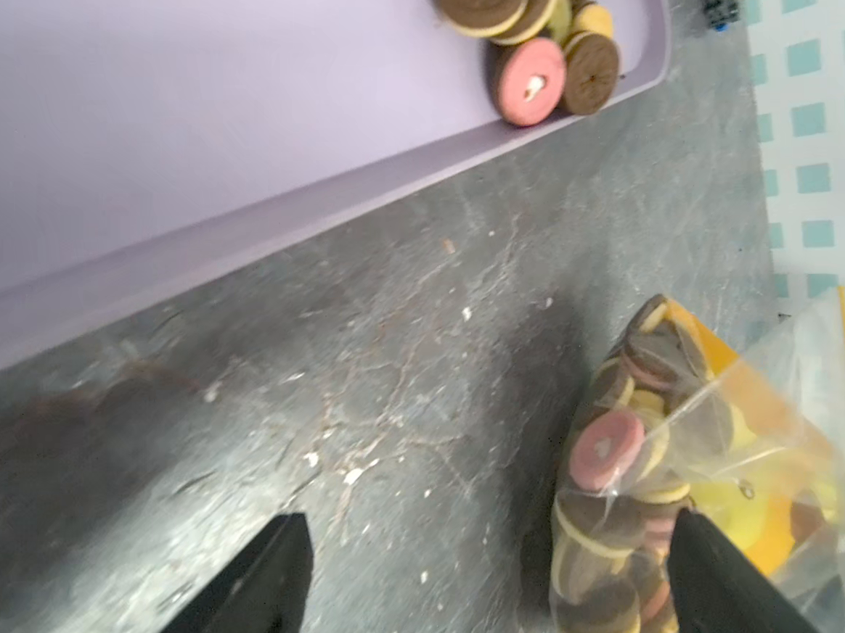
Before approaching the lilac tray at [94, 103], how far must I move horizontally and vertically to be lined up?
79 mm to the left; 72 mm up
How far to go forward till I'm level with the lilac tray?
39 mm
